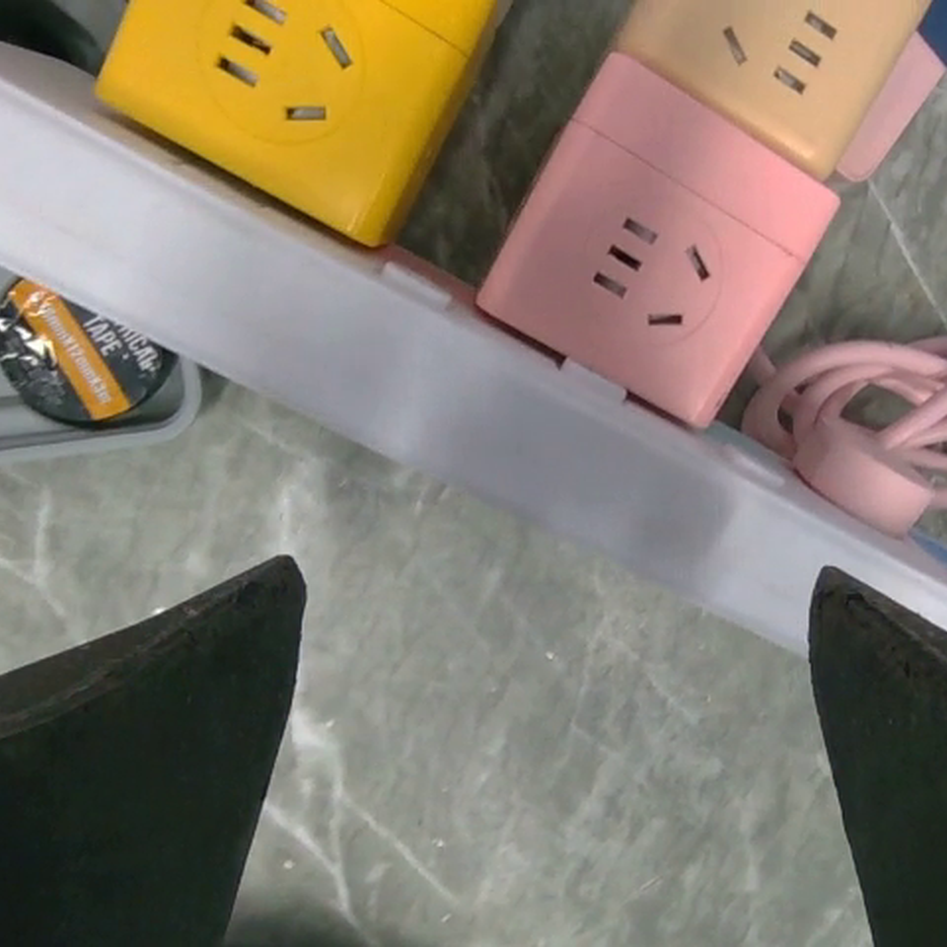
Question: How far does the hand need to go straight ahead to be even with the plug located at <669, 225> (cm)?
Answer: roughly 7.7 centimeters

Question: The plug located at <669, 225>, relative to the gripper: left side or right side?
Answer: right

